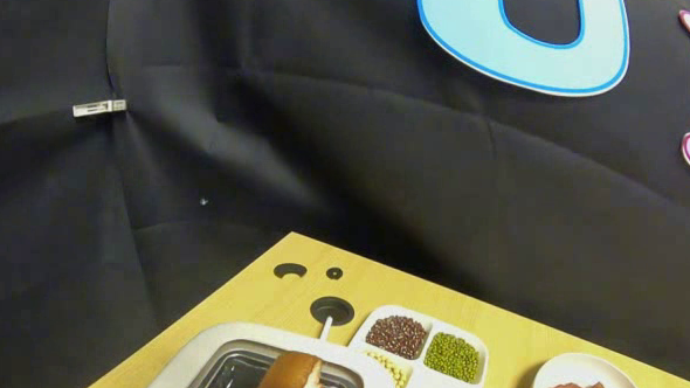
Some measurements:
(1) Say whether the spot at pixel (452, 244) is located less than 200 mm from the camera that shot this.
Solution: No
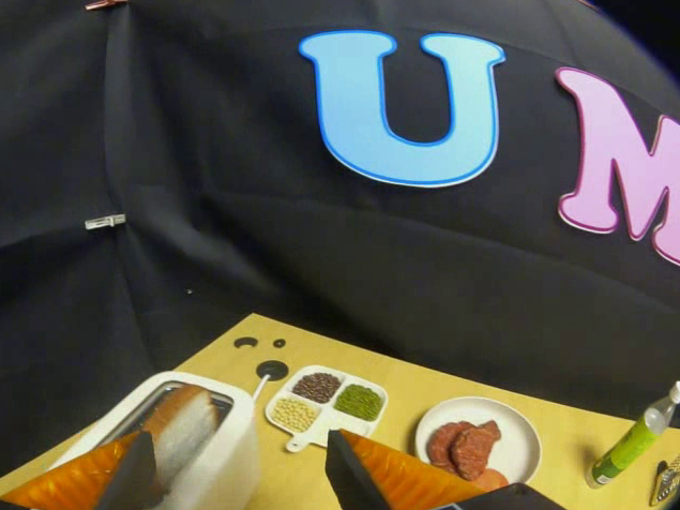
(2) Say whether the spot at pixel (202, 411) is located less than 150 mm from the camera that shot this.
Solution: No
